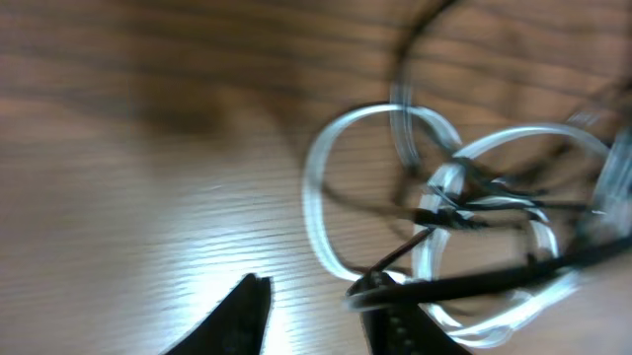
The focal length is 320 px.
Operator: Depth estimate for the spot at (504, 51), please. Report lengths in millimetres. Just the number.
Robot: 178
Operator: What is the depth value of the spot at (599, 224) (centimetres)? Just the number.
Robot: 24.3
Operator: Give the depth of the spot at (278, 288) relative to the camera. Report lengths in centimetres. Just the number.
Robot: 16.3
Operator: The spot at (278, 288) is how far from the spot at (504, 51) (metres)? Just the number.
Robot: 0.178
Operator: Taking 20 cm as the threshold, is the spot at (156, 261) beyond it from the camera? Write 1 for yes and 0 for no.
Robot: 0
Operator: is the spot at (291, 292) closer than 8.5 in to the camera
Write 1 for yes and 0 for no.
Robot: 1
